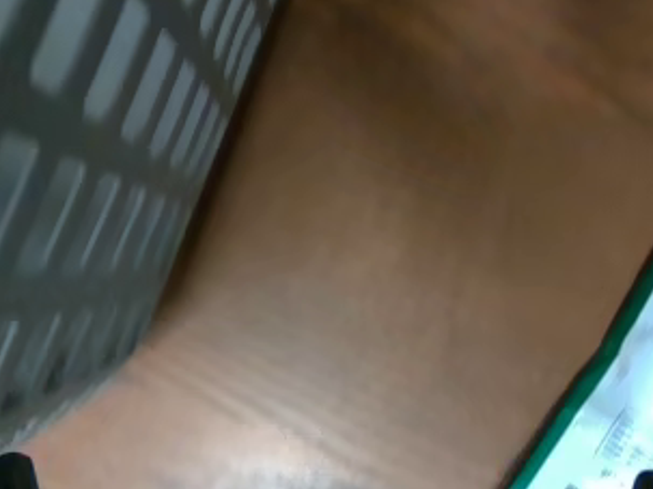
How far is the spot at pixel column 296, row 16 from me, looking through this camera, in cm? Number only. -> 31.3
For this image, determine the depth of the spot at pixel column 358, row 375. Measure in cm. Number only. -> 29.8
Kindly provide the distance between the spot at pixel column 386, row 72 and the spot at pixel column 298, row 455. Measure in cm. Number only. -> 17.0
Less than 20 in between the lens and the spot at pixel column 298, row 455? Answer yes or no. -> yes
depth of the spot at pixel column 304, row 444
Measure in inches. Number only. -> 11.7
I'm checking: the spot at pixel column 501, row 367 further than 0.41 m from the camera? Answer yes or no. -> no
